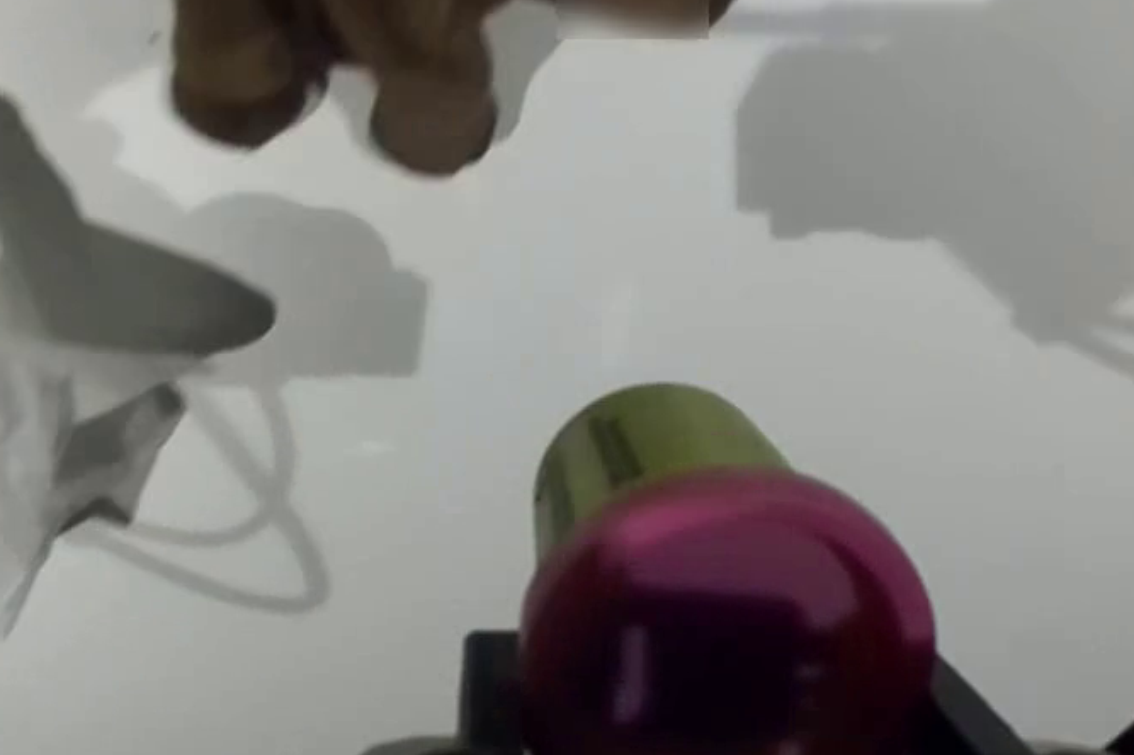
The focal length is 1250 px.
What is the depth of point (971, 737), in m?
0.137
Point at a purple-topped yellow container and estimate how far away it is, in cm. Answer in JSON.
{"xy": [726, 626], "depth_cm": 14.9}
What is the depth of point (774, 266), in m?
0.378
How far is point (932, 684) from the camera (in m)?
0.149
